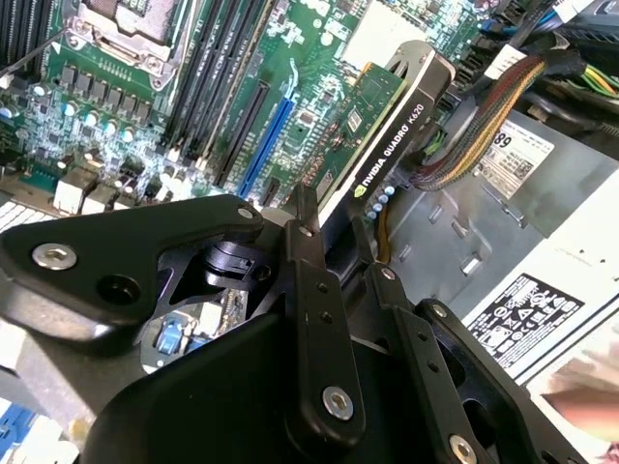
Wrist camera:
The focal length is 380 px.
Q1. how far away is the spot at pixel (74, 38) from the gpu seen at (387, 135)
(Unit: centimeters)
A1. Around 24.2 centimeters, point to point.

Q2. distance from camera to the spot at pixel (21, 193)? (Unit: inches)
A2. 11.2 inches or so.

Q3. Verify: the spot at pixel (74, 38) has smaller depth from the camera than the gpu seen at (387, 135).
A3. No.

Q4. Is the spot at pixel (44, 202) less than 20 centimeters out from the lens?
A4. No.

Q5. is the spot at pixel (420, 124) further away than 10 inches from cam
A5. No.

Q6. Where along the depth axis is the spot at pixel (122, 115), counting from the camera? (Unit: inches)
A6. It's about 11.1 inches away.

